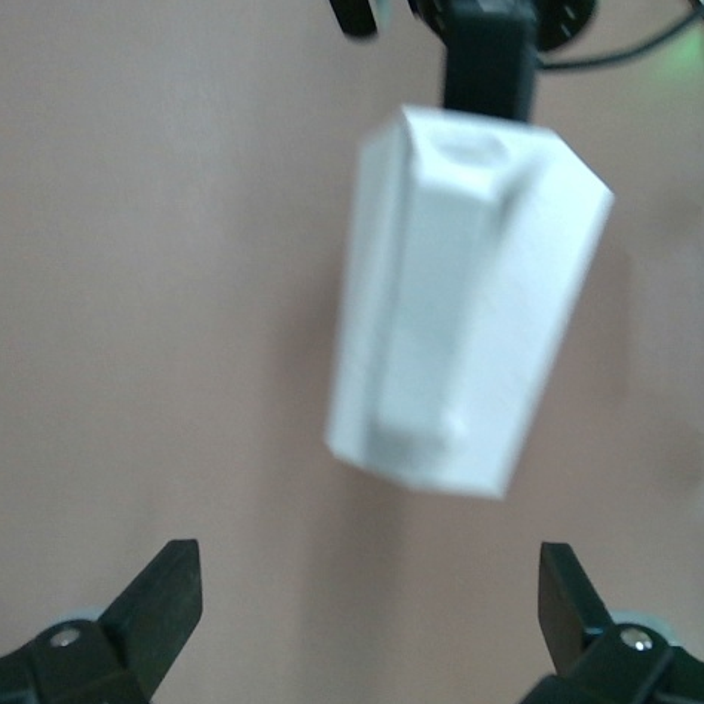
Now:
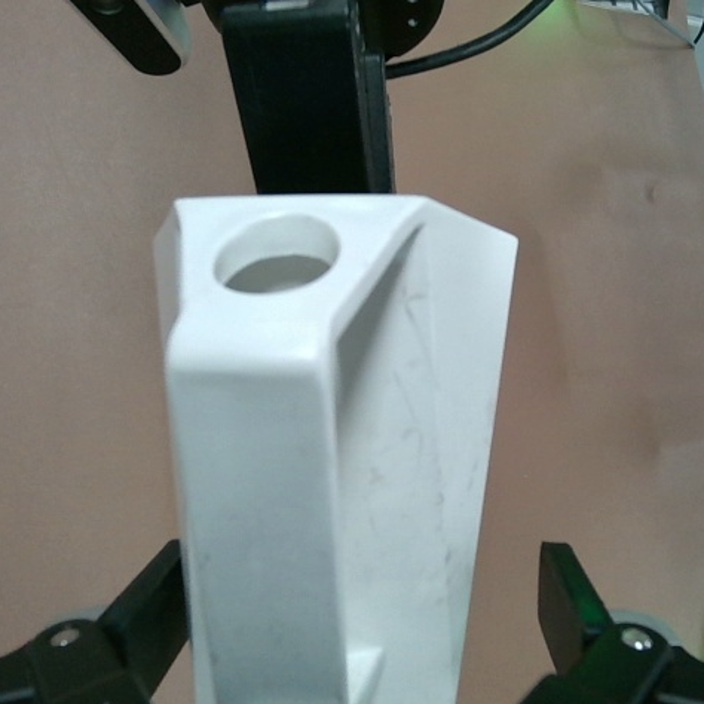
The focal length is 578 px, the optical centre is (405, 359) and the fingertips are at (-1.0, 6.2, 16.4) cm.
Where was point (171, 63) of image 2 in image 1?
[371, 32]
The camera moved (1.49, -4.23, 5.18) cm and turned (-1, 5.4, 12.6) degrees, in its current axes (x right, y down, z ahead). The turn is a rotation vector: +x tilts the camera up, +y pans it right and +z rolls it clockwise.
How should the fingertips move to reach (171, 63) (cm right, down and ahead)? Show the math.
Same point in image 1: (371, 32)
Lens distortion: small
Without the rotation = (371, 32) rotated by (1, -5.4, -12.6) degrees = (242, 35)
Shift in x = 242 - 171 = 71 px
Pixels from centre = 242 - 405 = -163 px
Depth = (focal length × move right - pixels from centre × move ahead) / shift = (578 × 1.49 - (-163) × 5.18) / 71 = (861.22 - (-844.34)) / 71 = 1705.56 / 71 = 24.0 cm
Right of the camera ≈ -9.8 cm
Down from the camera ≈ -12.5 cm
Offset = (right, down, depth) - fingertips = (-9.8, -12.5, 24.0) - (-1.0, 6.2, 16.4) = (-8.8, -18.7, 7.6) cm
Between the fingers? no
